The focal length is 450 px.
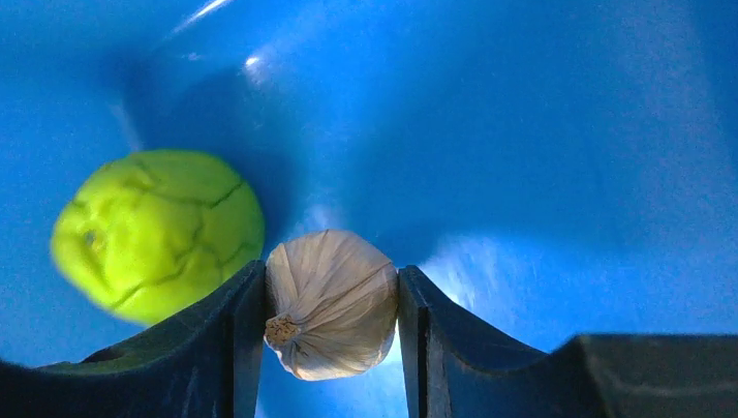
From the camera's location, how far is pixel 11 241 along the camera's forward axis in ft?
0.494

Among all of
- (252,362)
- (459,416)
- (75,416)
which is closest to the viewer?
(75,416)

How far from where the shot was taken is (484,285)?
170 mm

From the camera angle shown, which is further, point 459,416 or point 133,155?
point 133,155

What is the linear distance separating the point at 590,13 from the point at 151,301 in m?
0.163

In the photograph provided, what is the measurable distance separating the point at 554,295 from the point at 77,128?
0.647 ft

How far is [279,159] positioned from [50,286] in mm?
96

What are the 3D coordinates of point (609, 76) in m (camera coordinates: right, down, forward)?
(0.074, -0.041, 0.141)

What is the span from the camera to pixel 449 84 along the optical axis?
0.156 m

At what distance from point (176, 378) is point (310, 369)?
67 millimetres

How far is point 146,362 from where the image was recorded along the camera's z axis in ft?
0.217

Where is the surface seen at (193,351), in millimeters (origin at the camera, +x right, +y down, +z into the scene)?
(-31, 25, 77)

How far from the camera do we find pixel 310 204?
0.183 m

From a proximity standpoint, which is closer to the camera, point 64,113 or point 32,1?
point 32,1

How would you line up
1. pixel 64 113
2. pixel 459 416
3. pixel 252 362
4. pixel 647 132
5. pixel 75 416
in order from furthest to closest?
pixel 64 113 → pixel 647 132 → pixel 252 362 → pixel 459 416 → pixel 75 416

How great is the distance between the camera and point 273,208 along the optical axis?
7.42 inches

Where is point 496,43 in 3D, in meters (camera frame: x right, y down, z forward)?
(0.042, -0.054, 0.148)

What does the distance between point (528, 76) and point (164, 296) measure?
0.138 metres

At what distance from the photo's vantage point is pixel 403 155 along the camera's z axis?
0.547ft

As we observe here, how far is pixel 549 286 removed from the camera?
0.163m

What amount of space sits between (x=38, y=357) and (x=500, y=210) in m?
0.170

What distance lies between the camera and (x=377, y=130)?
167 millimetres

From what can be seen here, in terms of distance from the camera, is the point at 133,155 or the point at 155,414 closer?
the point at 155,414
